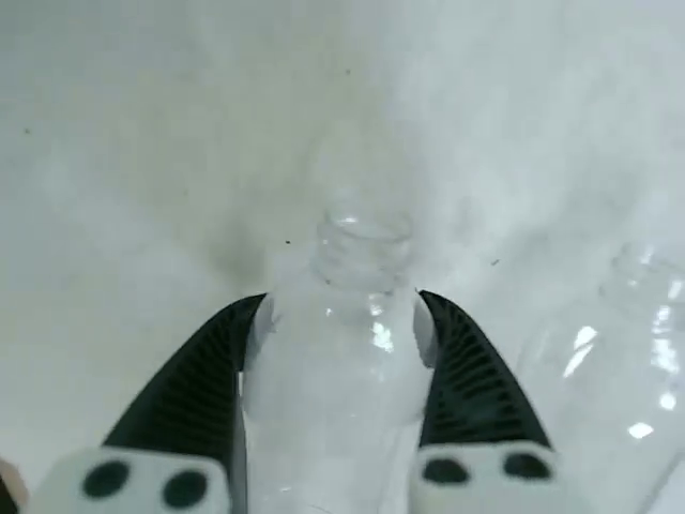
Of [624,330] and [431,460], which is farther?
[624,330]

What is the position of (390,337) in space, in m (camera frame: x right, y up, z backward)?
(0.010, -0.022, -0.134)

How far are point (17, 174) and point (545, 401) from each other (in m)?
0.158

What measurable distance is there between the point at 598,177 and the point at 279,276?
0.083m

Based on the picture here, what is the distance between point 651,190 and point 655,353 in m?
0.054

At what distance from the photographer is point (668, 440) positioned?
158 millimetres

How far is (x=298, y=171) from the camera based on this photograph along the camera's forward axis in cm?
11.6

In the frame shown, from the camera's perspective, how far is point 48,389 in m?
0.146

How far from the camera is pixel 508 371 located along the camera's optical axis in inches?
3.99

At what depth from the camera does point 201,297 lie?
0.131m

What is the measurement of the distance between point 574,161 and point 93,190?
0.380 feet

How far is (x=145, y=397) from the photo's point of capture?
0.091m

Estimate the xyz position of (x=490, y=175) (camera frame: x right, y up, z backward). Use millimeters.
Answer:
(33, 20, -116)

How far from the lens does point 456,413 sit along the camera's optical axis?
0.091 metres

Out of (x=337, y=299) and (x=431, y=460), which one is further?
(x=337, y=299)

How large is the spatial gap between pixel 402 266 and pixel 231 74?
6.2cm

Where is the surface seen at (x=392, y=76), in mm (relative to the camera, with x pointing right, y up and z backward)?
(9, 40, -106)

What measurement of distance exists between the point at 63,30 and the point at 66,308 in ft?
0.237

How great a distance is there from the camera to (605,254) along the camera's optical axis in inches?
5.05

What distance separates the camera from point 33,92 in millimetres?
107
